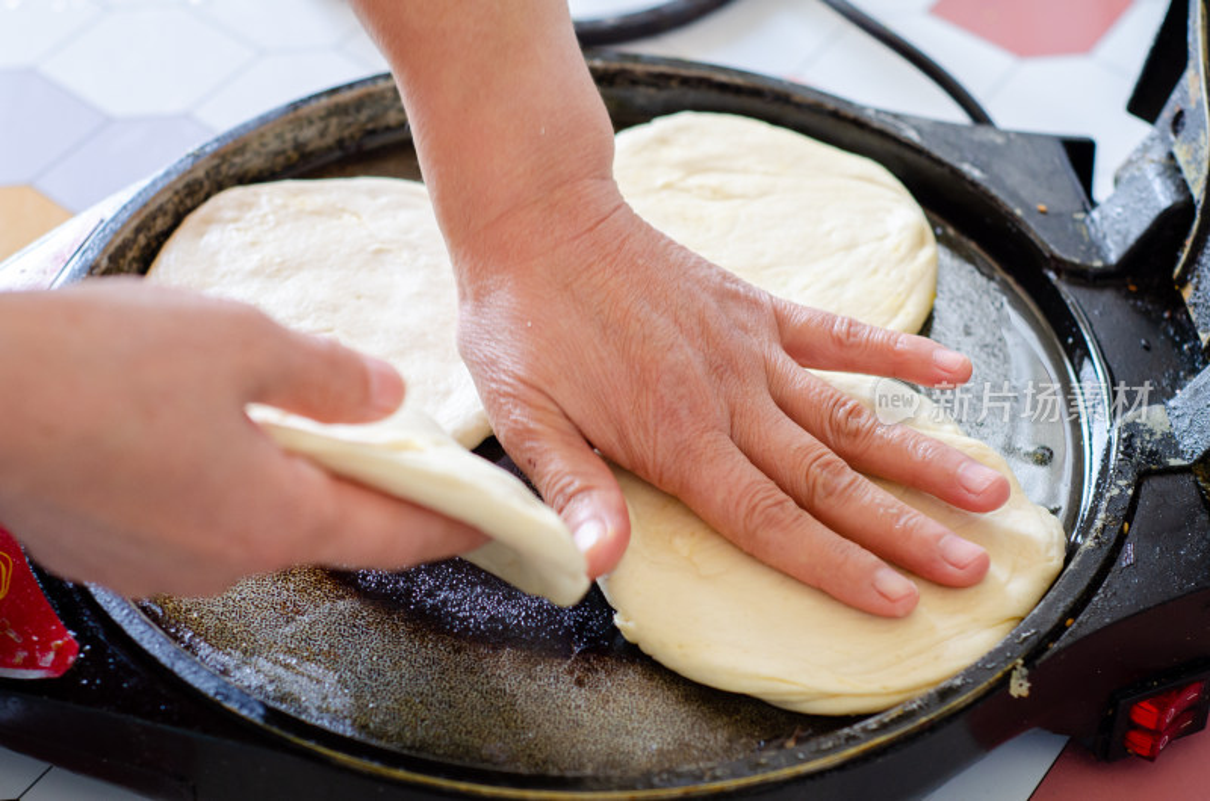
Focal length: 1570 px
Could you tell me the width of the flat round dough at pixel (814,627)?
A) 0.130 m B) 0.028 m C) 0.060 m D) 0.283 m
A) 0.130 m

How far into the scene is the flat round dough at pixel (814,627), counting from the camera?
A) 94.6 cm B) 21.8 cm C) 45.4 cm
C) 45.4 cm

